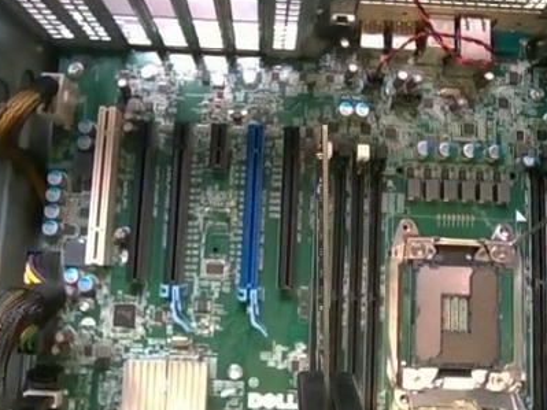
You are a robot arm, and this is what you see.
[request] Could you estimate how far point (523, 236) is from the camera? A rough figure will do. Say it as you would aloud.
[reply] twenty-nine centimetres
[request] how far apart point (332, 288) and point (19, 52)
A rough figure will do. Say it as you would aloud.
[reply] twenty-one centimetres
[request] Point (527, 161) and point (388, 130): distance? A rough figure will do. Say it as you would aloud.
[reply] eight centimetres
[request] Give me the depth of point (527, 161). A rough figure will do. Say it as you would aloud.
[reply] thirty centimetres
